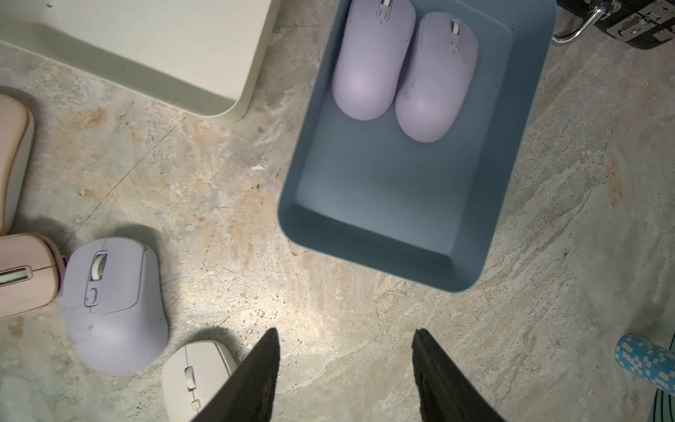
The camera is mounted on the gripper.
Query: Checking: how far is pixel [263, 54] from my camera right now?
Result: about 20.9 centimetres
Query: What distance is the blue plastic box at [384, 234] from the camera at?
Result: about 24.2 centimetres
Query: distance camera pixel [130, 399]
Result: about 21.5 centimetres
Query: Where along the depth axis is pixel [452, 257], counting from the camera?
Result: about 24.9 centimetres
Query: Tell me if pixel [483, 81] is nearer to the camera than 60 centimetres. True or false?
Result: true
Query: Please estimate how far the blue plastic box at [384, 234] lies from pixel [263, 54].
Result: about 19.1 centimetres
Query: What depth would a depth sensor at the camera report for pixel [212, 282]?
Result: about 22.1 centimetres
